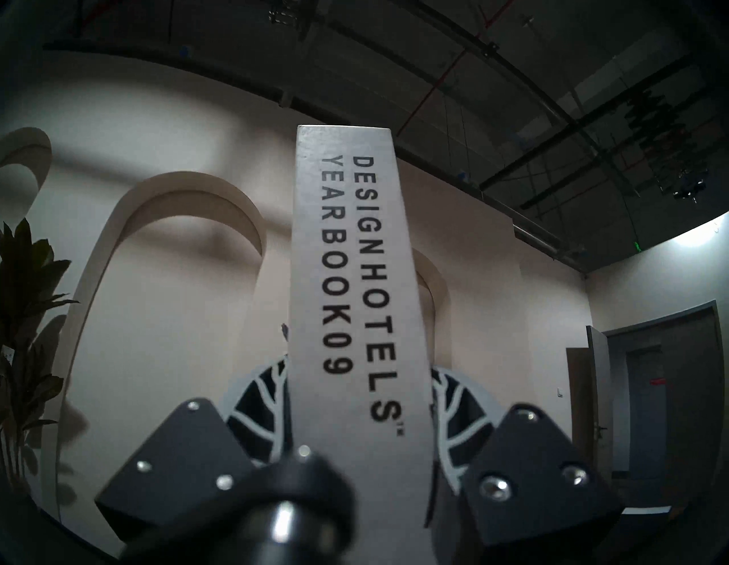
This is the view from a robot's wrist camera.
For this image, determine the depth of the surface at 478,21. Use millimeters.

About 2016 millimeters

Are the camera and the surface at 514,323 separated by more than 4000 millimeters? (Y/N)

N

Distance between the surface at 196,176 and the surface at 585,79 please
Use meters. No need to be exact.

About 3.92 meters

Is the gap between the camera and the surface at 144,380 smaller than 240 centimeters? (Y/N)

Y

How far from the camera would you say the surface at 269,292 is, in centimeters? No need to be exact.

About 141 centimeters

